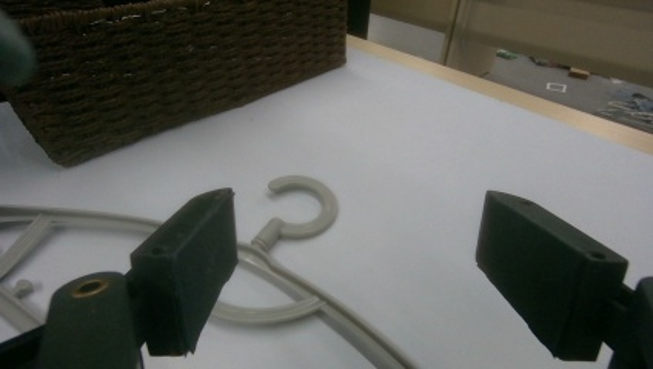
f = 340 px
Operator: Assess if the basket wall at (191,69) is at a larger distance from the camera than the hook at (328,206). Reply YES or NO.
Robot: YES
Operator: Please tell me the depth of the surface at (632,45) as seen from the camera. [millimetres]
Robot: It's 1259 mm away.
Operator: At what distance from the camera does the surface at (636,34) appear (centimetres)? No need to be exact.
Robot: Roughly 124 cm from the viewpoint.
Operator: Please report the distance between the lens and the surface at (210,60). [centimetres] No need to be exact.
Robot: Depth: 35 cm.
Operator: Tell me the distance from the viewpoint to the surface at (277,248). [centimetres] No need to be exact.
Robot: That's 24 cm.
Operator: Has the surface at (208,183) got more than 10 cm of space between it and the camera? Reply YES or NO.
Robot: YES
